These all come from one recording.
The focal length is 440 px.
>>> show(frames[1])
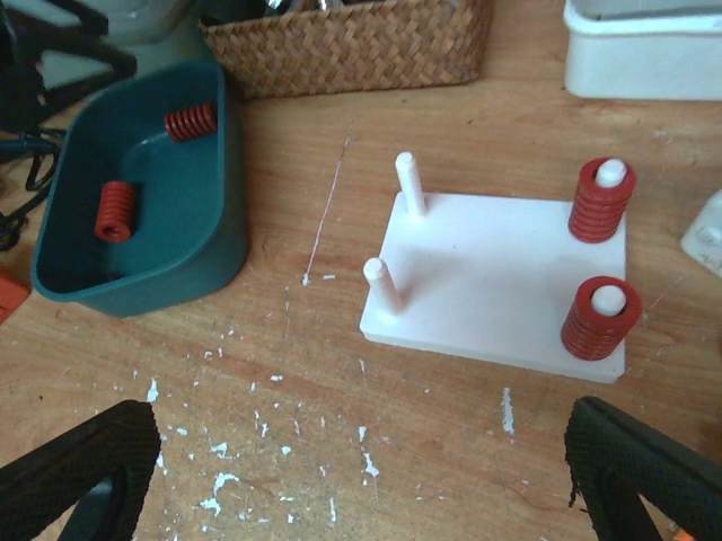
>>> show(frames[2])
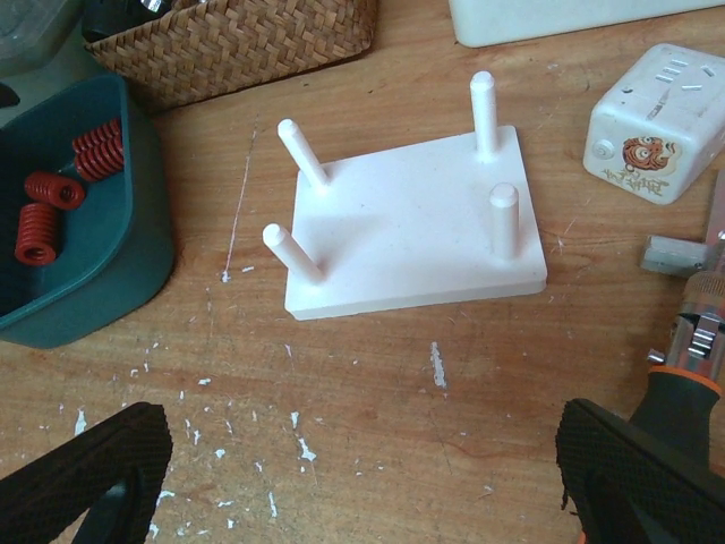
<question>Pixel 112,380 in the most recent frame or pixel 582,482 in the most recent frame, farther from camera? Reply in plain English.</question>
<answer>Comparing pixel 112,380 in the most recent frame with pixel 582,482 in the most recent frame, the object at greater depth is pixel 112,380 in the most recent frame.</answer>
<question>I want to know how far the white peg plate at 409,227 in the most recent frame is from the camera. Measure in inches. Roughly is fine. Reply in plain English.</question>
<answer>The white peg plate at 409,227 in the most recent frame lies at roughly 11 in from the camera.</answer>
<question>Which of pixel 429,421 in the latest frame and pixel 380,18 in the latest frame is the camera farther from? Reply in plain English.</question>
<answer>Of pixel 429,421 in the latest frame and pixel 380,18 in the latest frame, the one with the larger depth is pixel 380,18 in the latest frame.</answer>
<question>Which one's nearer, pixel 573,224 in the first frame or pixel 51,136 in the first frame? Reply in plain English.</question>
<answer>In the comparison between pixel 573,224 in the first frame and pixel 51,136 in the first frame, the closer to the camera is pixel 573,224 in the first frame.</answer>
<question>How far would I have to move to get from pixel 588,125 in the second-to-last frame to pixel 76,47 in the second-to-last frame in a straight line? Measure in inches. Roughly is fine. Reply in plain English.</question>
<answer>The vector from pixel 588,125 in the second-to-last frame to pixel 76,47 in the second-to-last frame has a length of 14 in.</answer>
